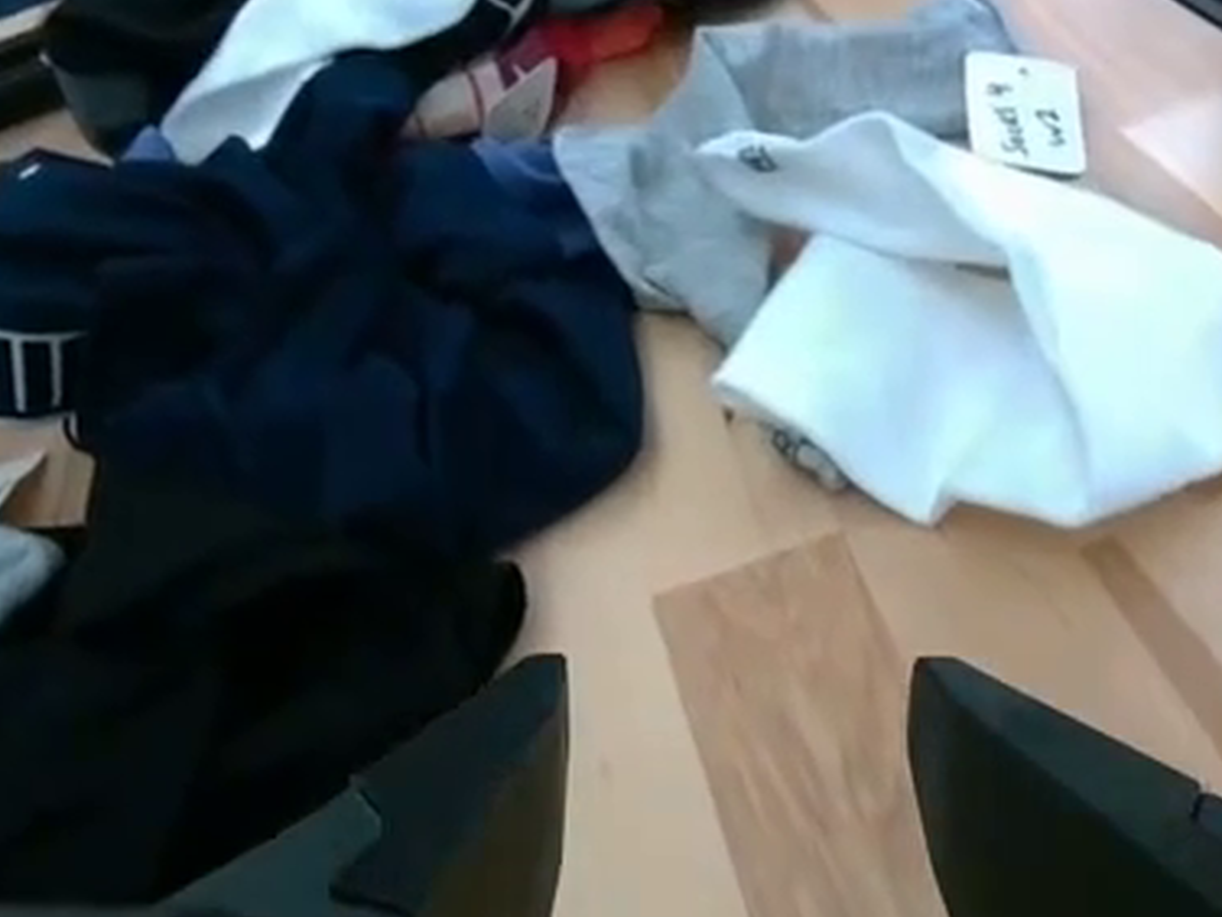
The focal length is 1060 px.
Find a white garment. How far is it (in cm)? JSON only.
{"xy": [1041, 317], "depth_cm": 21.4}
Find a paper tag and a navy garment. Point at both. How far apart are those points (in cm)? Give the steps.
Paper tag: pixel (1018, 89), depth ≈ 32.2 cm
Navy garment: pixel (339, 330), depth ≈ 26.2 cm
Offset in the image plane ≈ 20.9 cm
Depth offset = 32.2 - 26.2 = 6.0 cm
Straight-line distance = √(offset in the image plane² + depth offset²) = √(20.9² + 6.0²) = 21.7 cm
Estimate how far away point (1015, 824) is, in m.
0.081
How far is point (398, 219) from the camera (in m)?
0.290
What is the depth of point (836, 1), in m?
0.412
